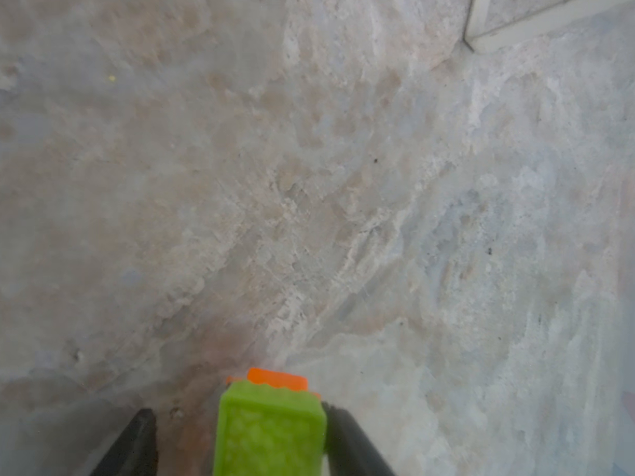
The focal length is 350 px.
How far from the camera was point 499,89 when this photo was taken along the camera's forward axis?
21.5 cm

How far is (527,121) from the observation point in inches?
9.42

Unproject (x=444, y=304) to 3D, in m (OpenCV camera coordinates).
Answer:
(0.059, 0.030, 0.189)

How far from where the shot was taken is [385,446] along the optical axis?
0.538 ft

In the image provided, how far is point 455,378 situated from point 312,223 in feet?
0.41

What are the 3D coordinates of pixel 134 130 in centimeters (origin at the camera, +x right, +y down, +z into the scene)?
(-4.9, -2.7, 8.4)

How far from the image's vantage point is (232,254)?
106mm

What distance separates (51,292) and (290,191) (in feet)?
0.25

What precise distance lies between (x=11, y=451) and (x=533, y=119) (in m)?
0.29

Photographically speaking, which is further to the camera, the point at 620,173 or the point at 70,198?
the point at 620,173

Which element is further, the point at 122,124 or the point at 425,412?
the point at 425,412

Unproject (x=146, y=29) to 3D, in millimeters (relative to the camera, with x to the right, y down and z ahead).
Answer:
(-46, -53, 85)

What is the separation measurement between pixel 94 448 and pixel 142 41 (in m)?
0.10

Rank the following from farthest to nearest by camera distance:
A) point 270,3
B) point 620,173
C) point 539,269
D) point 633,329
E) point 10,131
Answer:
point 633,329 > point 620,173 > point 539,269 > point 270,3 > point 10,131

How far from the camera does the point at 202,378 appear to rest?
10.1cm

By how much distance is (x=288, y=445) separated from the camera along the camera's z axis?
86 millimetres

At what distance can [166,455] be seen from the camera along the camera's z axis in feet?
0.31

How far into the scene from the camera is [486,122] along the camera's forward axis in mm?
207

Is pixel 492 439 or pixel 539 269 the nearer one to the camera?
pixel 492 439

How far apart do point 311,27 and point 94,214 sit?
95mm

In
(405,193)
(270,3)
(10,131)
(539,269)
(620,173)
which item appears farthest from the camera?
(620,173)

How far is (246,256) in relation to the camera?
11.0cm

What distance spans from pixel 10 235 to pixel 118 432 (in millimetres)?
55
